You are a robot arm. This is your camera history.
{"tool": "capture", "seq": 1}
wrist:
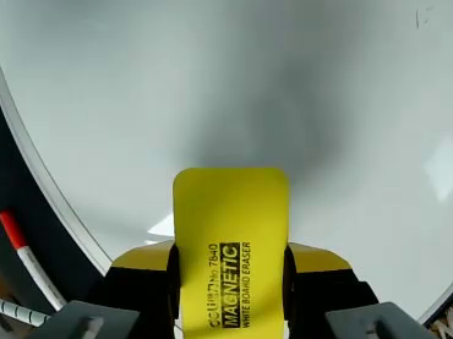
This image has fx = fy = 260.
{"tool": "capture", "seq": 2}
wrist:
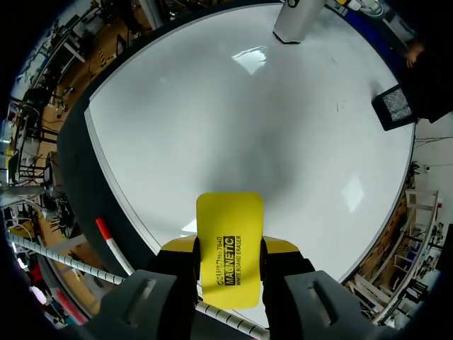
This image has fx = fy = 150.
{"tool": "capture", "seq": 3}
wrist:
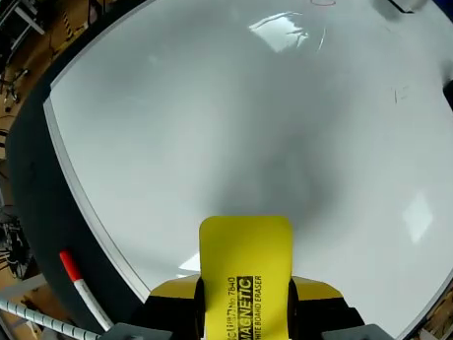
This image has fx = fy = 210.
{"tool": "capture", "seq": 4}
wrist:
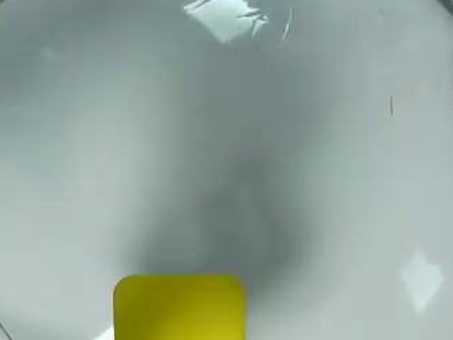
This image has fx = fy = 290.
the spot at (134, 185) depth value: 16.6 cm
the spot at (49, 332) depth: 13.3 cm
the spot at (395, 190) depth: 20.0 cm
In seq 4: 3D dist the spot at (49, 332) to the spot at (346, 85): 27.2 cm
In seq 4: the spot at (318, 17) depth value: 23.0 cm
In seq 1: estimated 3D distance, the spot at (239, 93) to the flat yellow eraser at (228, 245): 10.5 cm
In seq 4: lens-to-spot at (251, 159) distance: 18.3 cm
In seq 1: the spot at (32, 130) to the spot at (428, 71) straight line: 34.3 cm
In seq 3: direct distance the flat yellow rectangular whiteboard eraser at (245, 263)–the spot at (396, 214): 17.3 cm
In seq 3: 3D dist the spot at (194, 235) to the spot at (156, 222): 3.6 cm
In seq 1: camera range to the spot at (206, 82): 16.4 cm
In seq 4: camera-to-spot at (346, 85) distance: 21.4 cm
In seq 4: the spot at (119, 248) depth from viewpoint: 15.5 cm
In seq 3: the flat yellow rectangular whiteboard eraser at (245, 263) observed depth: 9.1 cm
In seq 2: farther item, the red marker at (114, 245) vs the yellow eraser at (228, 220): The red marker
